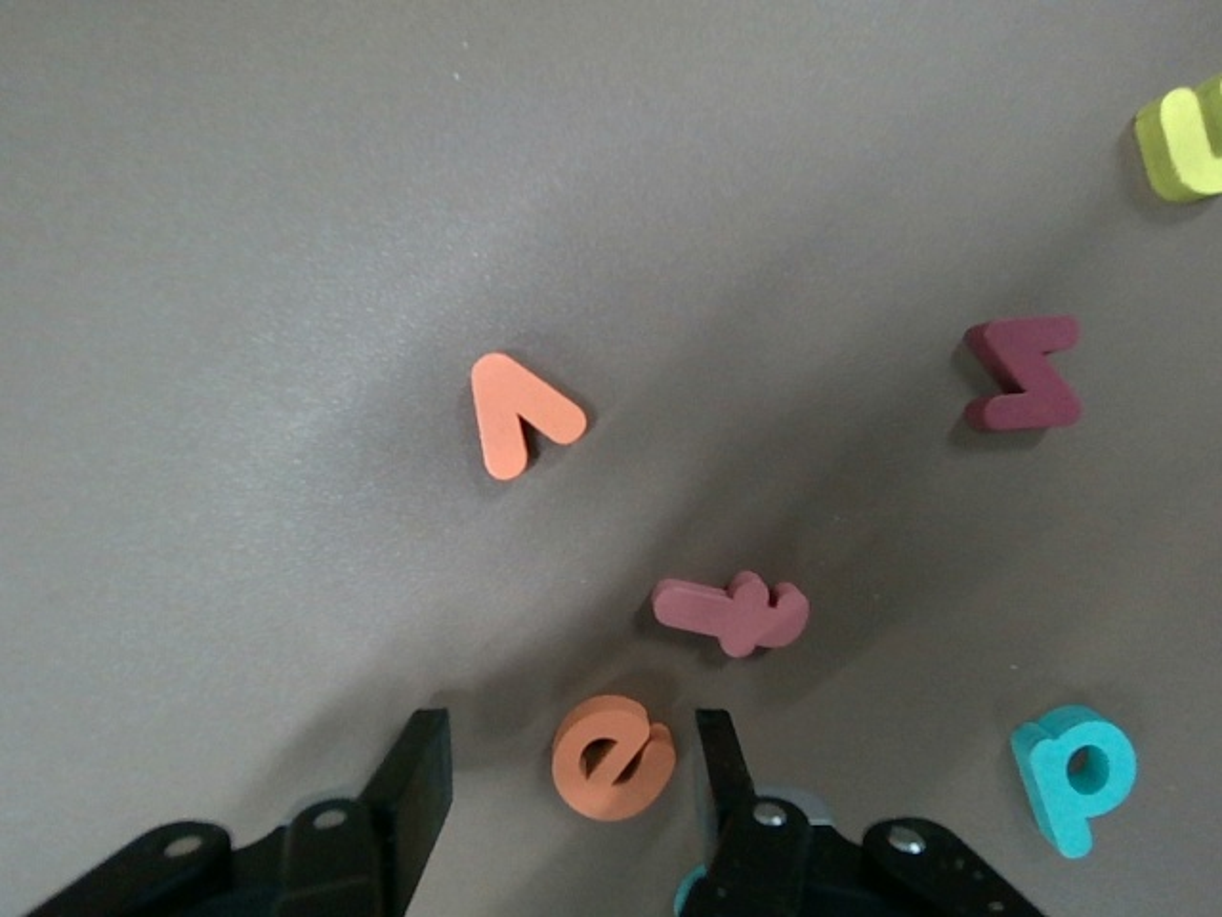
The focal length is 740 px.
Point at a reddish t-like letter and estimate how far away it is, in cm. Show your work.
Location: (736, 614)
Opposite edges: (659, 623), (811, 608)
Size in the image = sqrt((811 - 659)^2 + (623 - 608)^2) = 153 px
True size ≈ 3.3 cm
Distance = focal length * true size / size in the image = 740 * 3.3 / 153 = 16.0 cm
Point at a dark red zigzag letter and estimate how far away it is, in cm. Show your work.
Location: (1026, 373)
Opposite edges: (1020, 318), (1023, 431)
Size in the image = sqrt((1023 - 1020)^2 + (431 - 318)^2) = 113 px
True size ≈ 2.4 cm
Distance = focal length * true size / size in the image = 740 * 2.4 / 113 = 15.7 cm
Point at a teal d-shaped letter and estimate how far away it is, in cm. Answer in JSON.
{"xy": [1074, 772], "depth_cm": 17.7}
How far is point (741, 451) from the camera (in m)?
0.164
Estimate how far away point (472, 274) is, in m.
0.155
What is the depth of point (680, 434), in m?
0.162
